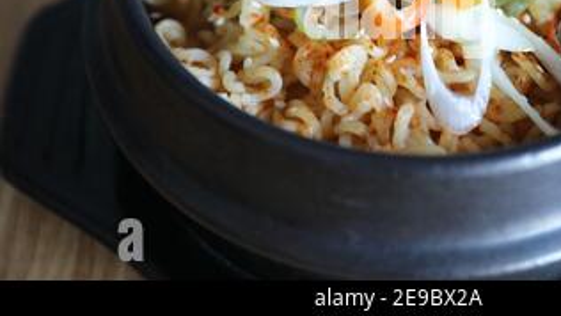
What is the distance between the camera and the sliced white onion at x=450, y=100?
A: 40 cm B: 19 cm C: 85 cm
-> A
